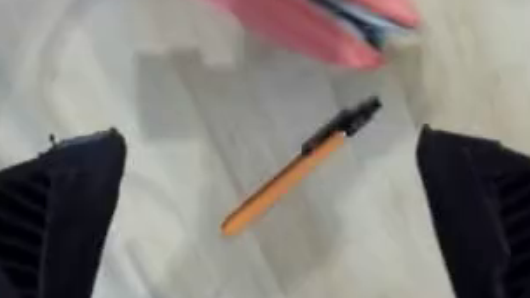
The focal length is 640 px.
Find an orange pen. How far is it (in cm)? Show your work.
Position in the image: (295, 168)
Opposite edges: (222, 233), (375, 98)
Span in the image = √((375 − 222)² + (233 − 98)²) = 204 px
Real span ≈ 14.5 cm
Distance = focal length × real span ÷ span in the image = 640 × 14.5 ÷ 204 = 45.5 cm
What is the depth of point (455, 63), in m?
0.444
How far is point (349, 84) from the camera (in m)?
0.441
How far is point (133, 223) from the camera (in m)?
0.456
